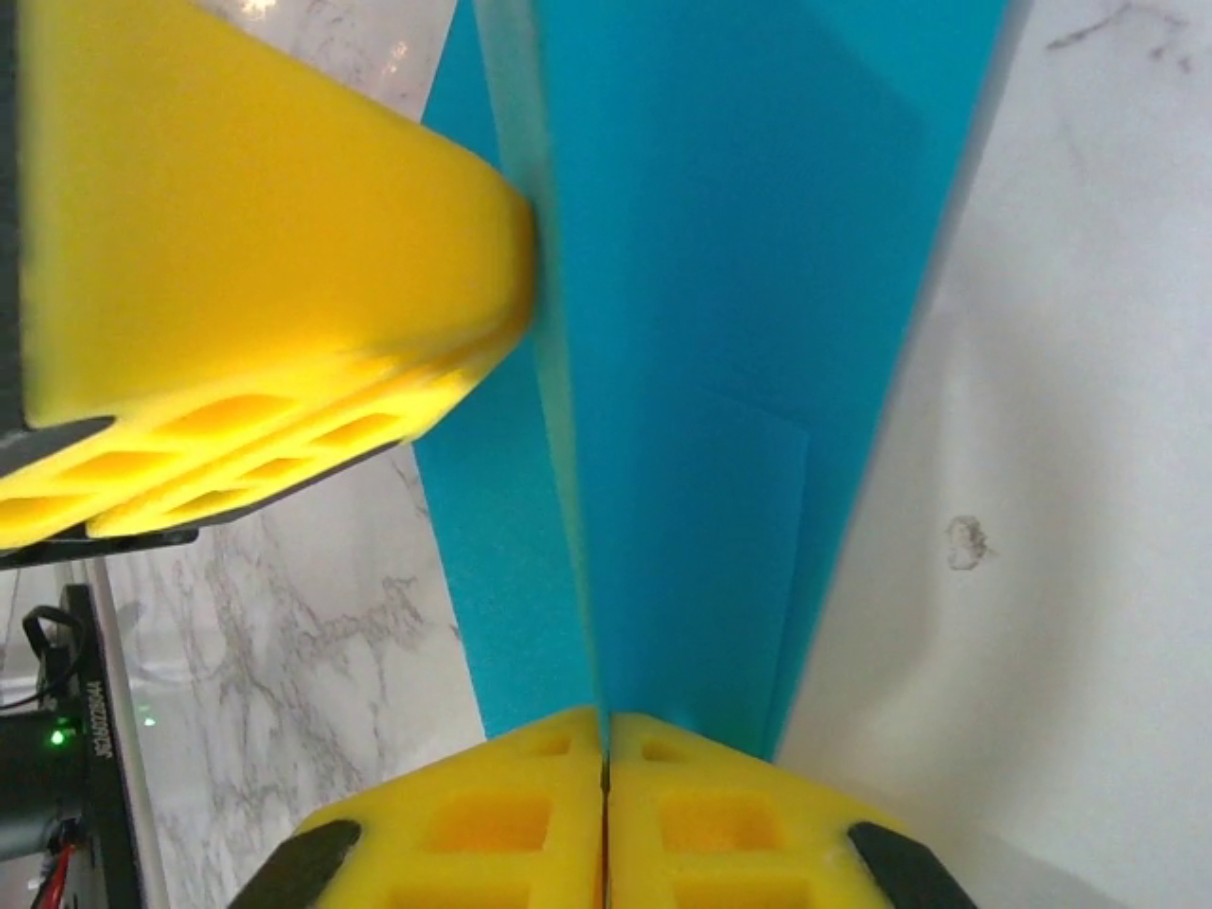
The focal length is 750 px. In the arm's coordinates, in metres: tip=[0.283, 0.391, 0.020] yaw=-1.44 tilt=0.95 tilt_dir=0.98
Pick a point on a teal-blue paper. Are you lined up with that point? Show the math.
Teal-blue paper: pixel (739, 171)
Going straight down, the gripper lands at: (656, 738)
Offset right in the picture ≈ 0.023 m
Offset up in the picture ≈ 0.067 m
Picture right, in the arm's axes = (cos(yaw), sin(yaw)) = (cos(-1.44), sin(-1.44)) = (0.130, -0.991)
Picture up, in the arm's axes = (-sin(yaw), cos(yaw)) = (0.991, 0.130)
Move = offset right * picture right + offset up * picture up = 0.023 * (0.130, -0.991) + 0.067 * (0.991, 0.130) = (0.069, -0.014) m
Target = tip + move = (0.283, 0.391) + (0.069, -0.014) = (0.352, 0.377) m
Length of the move = sqrt(0.069^2 + (-0.014)^2) = 0.070 m
Lined up (within 0.02 m)? 0.070 >= 0.02, so no
